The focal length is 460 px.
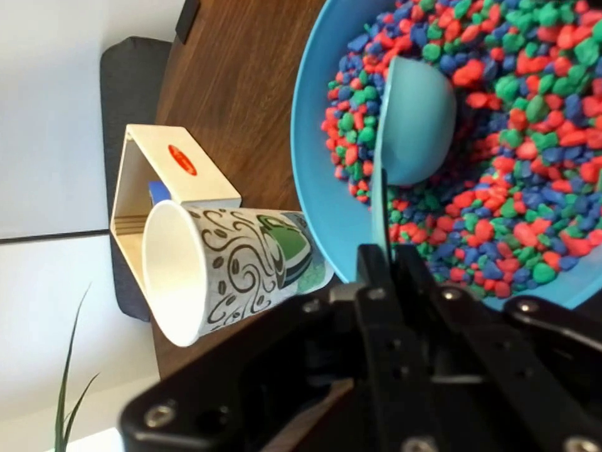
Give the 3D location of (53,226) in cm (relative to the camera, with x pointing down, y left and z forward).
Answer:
(0.1, 83.1, 154.9)

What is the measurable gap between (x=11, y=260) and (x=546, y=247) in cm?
164.7

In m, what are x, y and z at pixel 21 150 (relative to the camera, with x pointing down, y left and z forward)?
(-0.239, 0.892, 1.471)

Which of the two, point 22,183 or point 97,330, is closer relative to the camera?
point 22,183

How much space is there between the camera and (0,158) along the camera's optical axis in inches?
56.50

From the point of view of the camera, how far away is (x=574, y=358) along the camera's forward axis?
10.7 centimetres

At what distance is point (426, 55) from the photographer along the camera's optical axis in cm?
20.5

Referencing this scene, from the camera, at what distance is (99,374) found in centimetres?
167.6

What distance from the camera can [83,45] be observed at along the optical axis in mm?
1561

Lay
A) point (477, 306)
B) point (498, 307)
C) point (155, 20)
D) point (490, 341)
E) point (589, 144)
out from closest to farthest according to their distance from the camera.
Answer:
point (490, 341)
point (477, 306)
point (589, 144)
point (498, 307)
point (155, 20)

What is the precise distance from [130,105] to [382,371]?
1538mm

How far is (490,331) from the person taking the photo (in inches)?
4.04

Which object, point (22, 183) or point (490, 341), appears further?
point (22, 183)

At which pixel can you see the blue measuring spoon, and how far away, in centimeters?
(417, 126), 18.5 centimeters

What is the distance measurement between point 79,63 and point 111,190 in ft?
1.46

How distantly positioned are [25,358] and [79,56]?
1.02m

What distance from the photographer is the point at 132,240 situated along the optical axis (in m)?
0.51

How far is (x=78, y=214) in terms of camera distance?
159.9 cm
